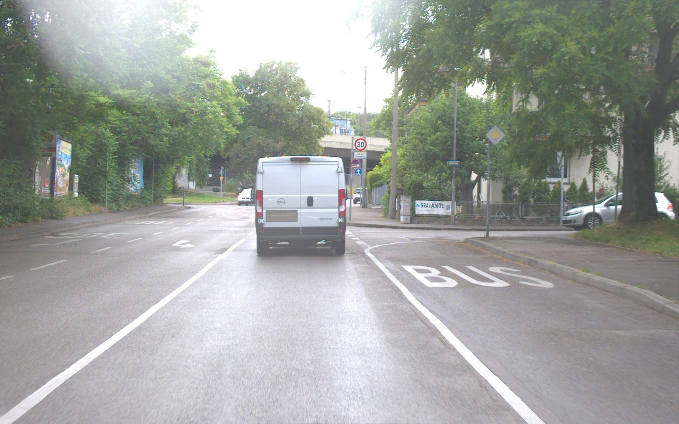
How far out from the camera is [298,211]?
26.1 metres

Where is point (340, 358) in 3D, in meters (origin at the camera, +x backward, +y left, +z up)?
(-10.95, -0.03, -1.35)

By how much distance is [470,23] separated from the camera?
29760 millimetres

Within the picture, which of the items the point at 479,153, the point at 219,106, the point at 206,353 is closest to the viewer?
the point at 206,353

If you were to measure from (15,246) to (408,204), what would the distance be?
29.0 m

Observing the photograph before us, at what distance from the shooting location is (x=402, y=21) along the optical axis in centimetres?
3340

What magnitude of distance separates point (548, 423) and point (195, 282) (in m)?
11.9

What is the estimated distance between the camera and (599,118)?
33.4 m

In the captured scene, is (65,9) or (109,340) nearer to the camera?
(109,340)

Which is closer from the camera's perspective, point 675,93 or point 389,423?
point 389,423

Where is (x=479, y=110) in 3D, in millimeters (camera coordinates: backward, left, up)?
(-49890, -5850, 3964)

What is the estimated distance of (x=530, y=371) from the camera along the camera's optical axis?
1050 centimetres

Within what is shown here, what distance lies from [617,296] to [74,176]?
39.2m

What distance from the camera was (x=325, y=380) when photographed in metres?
9.69

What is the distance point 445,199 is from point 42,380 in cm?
4848

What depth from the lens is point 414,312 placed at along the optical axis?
599 inches

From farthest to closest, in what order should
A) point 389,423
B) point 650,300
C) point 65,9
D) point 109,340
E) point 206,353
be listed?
point 65,9 > point 650,300 > point 109,340 > point 206,353 > point 389,423

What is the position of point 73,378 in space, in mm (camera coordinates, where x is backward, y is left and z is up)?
(-9603, 2088, -1349)

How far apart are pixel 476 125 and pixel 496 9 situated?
50.9 ft

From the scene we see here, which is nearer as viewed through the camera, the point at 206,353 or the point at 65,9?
the point at 206,353

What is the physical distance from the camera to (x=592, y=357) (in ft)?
36.8

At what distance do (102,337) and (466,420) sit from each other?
17.4 ft

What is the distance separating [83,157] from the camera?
180ft
